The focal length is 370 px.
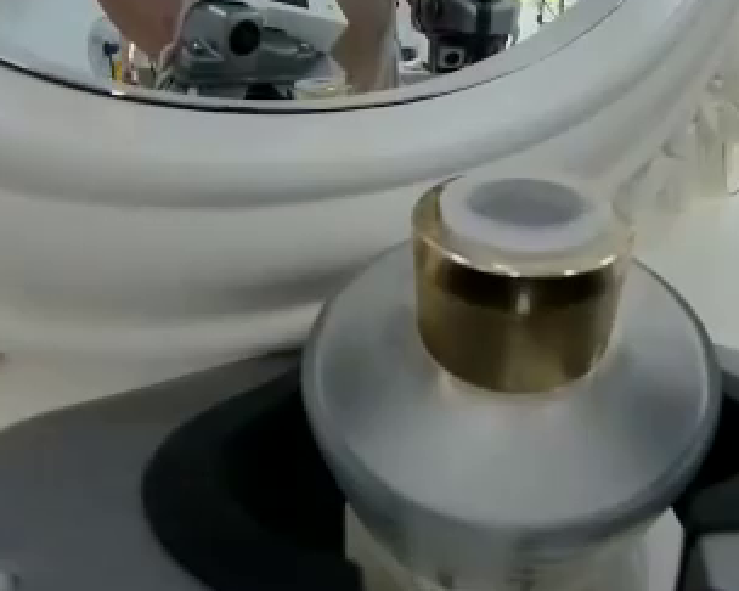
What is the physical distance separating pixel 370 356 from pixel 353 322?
1.2 cm

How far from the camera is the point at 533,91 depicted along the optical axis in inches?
3.72

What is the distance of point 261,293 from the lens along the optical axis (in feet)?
0.272

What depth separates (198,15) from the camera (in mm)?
147

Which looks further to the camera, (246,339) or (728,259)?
(728,259)

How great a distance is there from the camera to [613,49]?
0.091m

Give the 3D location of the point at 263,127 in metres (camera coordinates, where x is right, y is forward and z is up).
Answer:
(-0.027, 0.082, 0.037)

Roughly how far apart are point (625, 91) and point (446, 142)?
7.4cm

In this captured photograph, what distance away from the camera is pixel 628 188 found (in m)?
0.124

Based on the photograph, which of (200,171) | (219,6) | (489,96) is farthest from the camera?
(219,6)

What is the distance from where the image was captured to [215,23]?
0.148 m

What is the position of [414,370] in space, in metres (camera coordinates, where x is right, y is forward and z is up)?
(0.010, 0.086, -0.017)

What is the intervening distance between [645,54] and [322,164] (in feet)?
0.400

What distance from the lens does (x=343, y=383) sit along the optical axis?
90 mm

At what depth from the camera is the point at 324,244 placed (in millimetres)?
81

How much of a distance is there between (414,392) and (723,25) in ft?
0.661

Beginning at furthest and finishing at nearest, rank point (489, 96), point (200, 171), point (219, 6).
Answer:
point (219, 6) > point (489, 96) > point (200, 171)

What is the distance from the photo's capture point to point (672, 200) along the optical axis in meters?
0.152

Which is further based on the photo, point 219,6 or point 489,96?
point 219,6

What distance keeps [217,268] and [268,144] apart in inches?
1.10

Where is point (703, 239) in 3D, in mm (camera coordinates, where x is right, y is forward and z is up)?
(206, 169, 21)

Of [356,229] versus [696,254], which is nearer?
[356,229]

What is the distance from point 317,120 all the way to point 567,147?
7.4 cm
